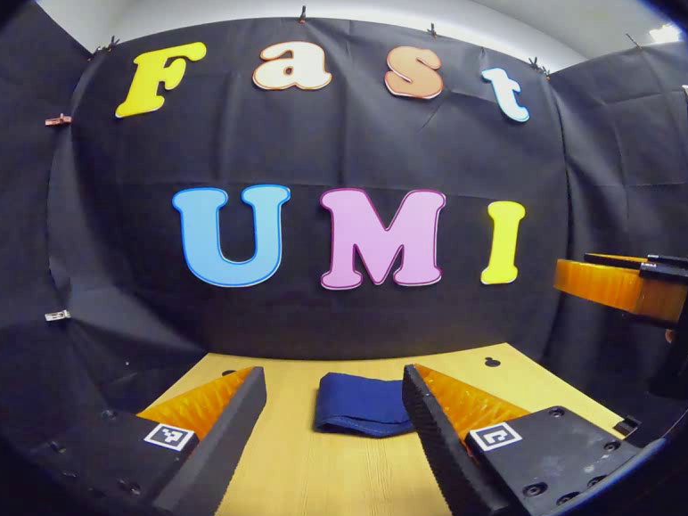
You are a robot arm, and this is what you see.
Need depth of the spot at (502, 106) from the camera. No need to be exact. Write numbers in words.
Seventy-two centimetres.
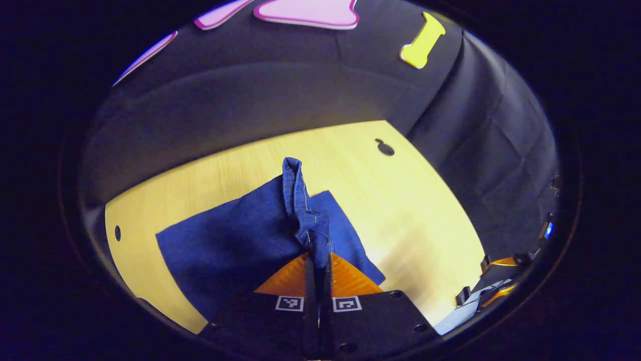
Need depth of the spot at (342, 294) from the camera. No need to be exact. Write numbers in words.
Seven centimetres.
